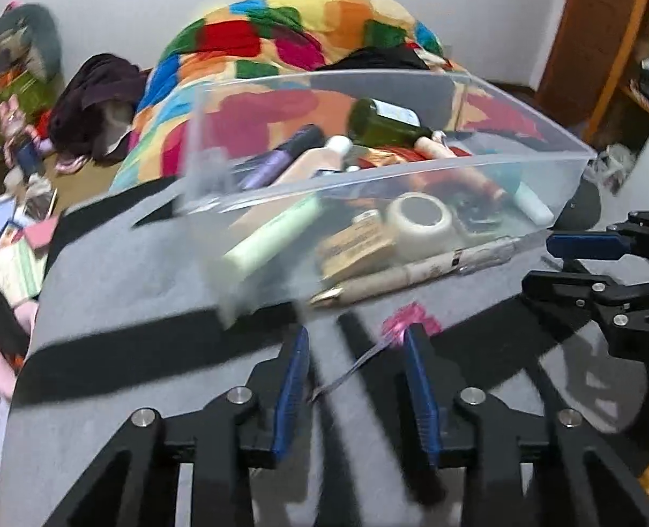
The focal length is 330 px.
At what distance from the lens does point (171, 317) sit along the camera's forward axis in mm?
164

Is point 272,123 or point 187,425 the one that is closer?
point 187,425

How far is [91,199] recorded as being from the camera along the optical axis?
9.49 inches

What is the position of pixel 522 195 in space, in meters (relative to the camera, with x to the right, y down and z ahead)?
(0.119, -0.041, 0.171)

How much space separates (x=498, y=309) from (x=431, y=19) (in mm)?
2005

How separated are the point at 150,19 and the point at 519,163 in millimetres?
1760

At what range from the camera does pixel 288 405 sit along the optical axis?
82 millimetres

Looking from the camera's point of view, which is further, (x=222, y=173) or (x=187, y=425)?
(x=222, y=173)

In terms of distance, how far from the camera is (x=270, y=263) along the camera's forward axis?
0.15 meters

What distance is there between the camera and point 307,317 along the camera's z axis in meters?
0.17

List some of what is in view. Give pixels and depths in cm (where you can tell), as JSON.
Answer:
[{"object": "pink hair tie", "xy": [409, 321]}, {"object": "tape roll", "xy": [419, 224], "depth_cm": 16.0}, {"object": "grey blanket", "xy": [143, 291], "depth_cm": 17.2}, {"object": "clear plastic bin", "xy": [411, 162]}]

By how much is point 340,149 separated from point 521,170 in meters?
0.14

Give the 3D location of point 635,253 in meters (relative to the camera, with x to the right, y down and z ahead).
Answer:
(0.194, -0.004, 0.138)

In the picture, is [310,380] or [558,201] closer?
[310,380]

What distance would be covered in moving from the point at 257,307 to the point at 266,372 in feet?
0.26

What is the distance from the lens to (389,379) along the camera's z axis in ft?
0.47

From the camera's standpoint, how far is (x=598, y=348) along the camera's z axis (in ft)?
0.46

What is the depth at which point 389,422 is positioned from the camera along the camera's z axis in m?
0.13
